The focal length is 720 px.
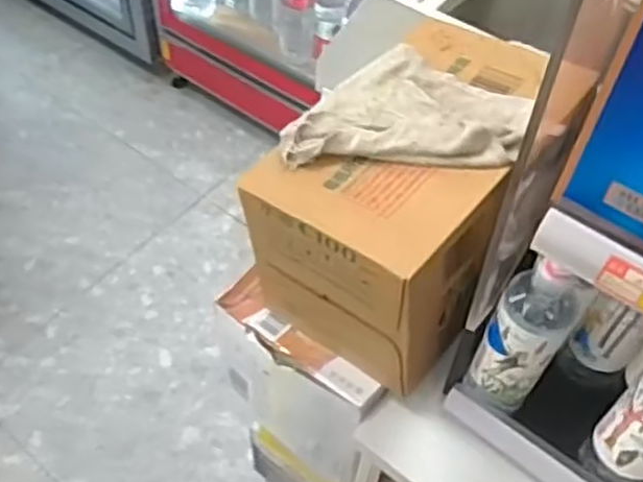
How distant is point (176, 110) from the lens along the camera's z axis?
2291 millimetres

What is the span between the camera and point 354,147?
27.43 inches

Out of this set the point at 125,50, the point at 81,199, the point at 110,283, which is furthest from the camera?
the point at 125,50

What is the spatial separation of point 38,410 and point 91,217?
0.614 meters

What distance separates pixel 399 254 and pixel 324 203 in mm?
91

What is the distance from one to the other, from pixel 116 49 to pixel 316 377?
1.946 m

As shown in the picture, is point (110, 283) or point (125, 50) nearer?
point (110, 283)

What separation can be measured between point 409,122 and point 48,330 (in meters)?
1.289

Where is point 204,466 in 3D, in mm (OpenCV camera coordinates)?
(-256, 493, 1550)

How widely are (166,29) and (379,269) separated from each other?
5.837 ft

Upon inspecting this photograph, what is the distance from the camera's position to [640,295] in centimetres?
50.1

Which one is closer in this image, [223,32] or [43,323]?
[43,323]

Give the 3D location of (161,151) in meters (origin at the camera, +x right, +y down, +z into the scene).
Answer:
(-0.482, -0.268, 2.138)

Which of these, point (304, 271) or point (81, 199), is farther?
point (81, 199)

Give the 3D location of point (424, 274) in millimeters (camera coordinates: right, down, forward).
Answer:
(88, 29, 626)

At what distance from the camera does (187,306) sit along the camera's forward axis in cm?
179.3

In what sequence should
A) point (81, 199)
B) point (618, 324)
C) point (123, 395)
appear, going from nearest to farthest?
point (618, 324) → point (123, 395) → point (81, 199)

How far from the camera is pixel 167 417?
1.614 meters

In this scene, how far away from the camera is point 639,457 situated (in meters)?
0.642

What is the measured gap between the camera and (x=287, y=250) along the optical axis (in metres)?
0.710

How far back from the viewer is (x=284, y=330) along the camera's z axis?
0.824m

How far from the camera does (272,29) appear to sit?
204.4cm

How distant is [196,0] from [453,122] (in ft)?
5.151
